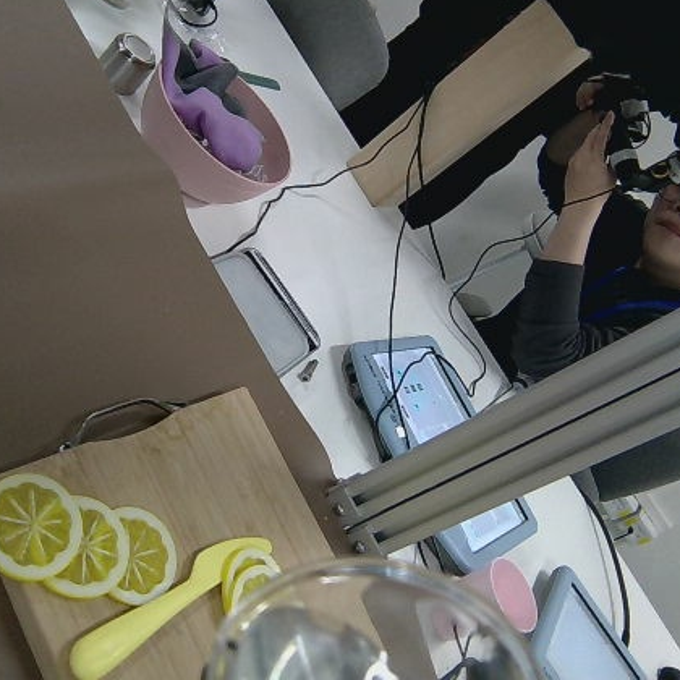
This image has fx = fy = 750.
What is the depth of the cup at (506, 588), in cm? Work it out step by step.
Real size ~ 8.0 cm
Edge pixels: (481, 568), (537, 615)
Apparent size = sqrt((537 - 481)**2 + (615 - 568)**2) = 73 px
Distance = focal length * real size / apparent size = 750 * 8.0 / 73 = 82.2 cm
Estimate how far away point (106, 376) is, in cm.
53.0
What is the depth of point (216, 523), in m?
0.504
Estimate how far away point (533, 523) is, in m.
0.976
